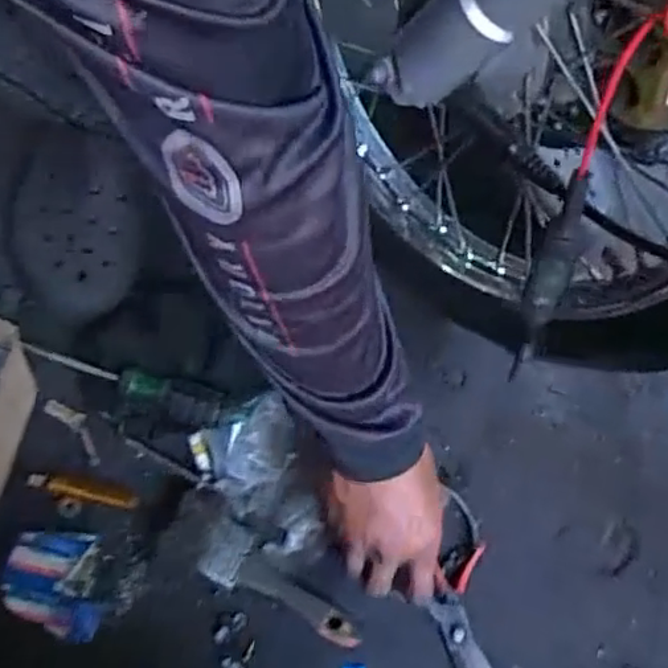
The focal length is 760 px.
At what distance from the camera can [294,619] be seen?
1.857 feet

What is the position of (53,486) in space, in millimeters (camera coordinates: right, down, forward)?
(-220, 119, 585)

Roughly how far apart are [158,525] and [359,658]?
0.18m

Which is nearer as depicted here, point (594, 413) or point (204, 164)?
point (204, 164)

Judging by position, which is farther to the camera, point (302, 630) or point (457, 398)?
point (457, 398)

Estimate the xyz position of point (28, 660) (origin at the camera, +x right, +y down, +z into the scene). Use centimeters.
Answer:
(-21.9, 23.5, 53.4)

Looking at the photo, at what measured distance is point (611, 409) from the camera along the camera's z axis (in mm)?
677

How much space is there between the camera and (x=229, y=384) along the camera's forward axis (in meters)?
0.63

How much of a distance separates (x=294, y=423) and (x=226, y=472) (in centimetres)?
6.9

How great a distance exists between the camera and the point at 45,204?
632 mm

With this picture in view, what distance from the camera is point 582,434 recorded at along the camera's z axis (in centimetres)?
67.0

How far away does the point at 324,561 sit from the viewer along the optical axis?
0.59 m

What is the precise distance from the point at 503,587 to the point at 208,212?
44.3 cm

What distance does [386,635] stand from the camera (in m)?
0.57

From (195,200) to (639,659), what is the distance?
0.52 metres

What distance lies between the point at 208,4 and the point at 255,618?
1.490 feet

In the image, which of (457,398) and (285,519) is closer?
(285,519)

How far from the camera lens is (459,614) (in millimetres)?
587

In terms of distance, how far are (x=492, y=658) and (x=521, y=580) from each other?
0.07 metres

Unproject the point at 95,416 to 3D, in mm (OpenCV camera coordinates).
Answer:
(-196, 68, 616)

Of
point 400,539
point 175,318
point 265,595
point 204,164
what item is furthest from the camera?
point 175,318

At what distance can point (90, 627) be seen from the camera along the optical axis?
0.55m

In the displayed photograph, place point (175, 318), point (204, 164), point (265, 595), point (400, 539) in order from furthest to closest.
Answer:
point (175, 318), point (265, 595), point (400, 539), point (204, 164)
